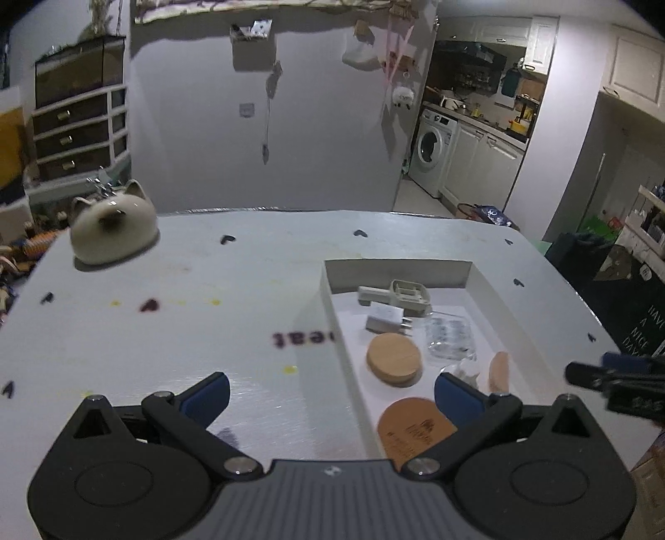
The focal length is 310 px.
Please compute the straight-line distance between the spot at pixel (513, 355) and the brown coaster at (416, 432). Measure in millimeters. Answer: ~218 mm.
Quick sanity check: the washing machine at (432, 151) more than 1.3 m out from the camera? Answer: Yep.
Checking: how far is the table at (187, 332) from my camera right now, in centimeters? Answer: ~36.3 cm.
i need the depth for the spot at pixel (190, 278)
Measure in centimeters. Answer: ~43.7 cm.
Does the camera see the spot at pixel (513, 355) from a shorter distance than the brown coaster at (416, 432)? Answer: Nope.
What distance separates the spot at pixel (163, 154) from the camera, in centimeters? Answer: ~95.5 cm.
